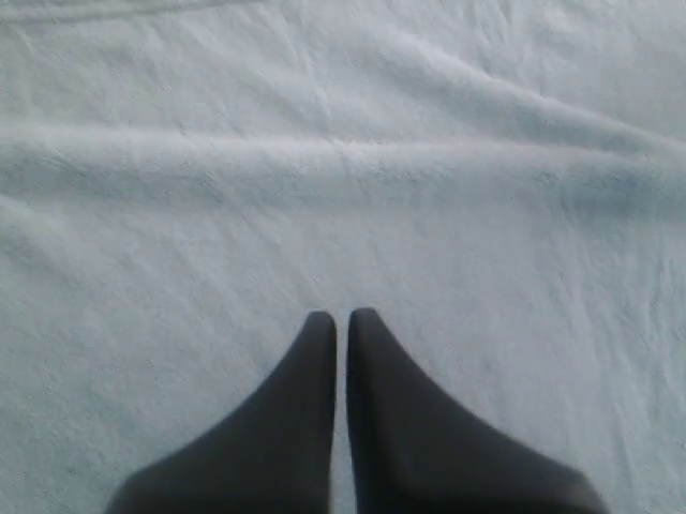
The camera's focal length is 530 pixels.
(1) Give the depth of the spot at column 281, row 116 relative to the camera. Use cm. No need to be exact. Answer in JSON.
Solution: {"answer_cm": 27}
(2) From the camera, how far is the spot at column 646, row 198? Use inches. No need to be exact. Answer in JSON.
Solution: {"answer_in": 11}
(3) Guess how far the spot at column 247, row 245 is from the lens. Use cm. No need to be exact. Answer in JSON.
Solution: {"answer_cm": 25}
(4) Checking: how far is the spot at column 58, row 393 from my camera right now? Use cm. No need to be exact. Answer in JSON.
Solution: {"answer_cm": 22}
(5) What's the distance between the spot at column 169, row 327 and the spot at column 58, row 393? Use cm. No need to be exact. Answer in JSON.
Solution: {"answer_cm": 5}
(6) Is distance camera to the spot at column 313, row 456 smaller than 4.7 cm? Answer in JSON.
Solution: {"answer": false}
